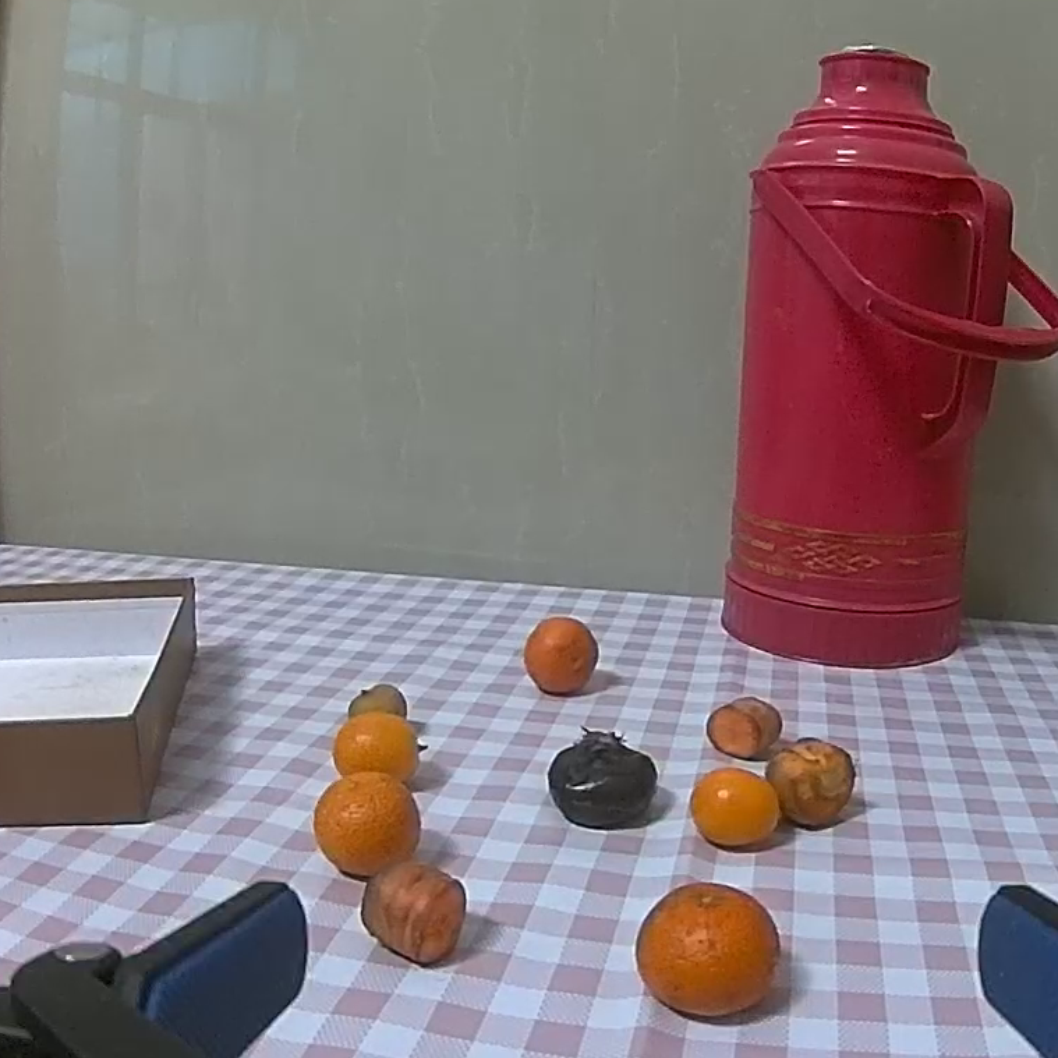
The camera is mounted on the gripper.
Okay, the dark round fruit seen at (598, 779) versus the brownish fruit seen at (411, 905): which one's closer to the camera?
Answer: brownish fruit
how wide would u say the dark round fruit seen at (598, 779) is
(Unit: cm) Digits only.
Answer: 4.2
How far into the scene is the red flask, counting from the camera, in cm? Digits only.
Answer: 52.8
